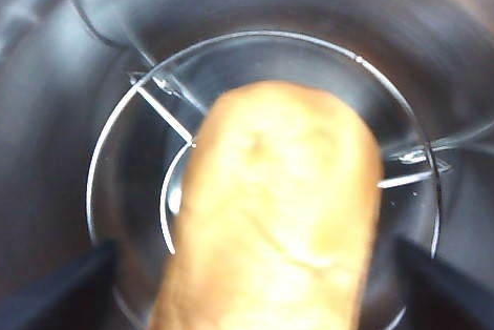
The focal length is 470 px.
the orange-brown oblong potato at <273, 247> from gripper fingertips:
2.2 cm.
